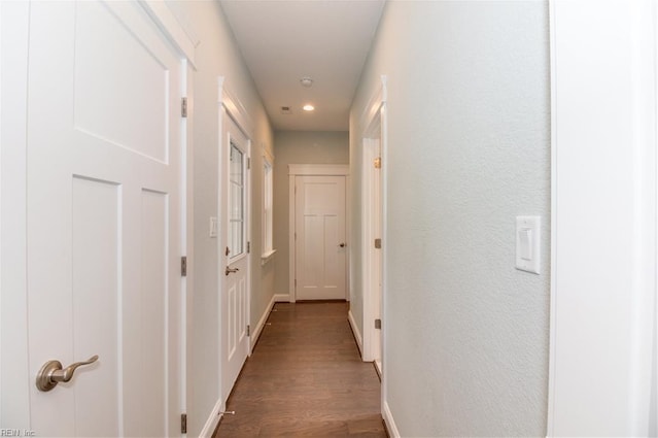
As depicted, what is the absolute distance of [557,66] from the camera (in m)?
0.54

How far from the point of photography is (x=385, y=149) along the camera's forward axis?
1.87m

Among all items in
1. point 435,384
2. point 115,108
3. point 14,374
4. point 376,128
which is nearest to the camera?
point 14,374

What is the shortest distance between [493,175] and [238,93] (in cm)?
220

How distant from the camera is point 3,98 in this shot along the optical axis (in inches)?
23.6

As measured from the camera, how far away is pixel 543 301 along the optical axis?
2.02ft

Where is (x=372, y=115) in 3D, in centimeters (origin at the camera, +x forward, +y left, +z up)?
(233, -32, 77)

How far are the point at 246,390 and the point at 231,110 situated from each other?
2.03 m

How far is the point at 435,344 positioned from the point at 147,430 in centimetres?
111

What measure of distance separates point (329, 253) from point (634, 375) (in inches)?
181

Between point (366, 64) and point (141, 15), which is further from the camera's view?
point (366, 64)

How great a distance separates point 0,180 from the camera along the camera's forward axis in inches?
23.4

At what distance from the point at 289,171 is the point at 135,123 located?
3858mm

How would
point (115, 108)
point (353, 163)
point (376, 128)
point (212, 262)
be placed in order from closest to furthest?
1. point (115, 108)
2. point (212, 262)
3. point (376, 128)
4. point (353, 163)

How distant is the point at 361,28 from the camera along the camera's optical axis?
2.21 meters

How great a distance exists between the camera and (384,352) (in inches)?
76.6

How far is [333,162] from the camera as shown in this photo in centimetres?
498

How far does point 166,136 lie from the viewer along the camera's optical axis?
51.1 inches

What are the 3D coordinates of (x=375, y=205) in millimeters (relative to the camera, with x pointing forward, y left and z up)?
(2784, -412, 119)

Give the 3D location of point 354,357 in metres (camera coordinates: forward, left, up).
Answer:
(2.88, -0.24, -1.27)

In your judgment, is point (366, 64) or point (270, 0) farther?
point (366, 64)

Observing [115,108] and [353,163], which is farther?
[353,163]

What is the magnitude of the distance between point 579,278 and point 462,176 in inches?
19.9
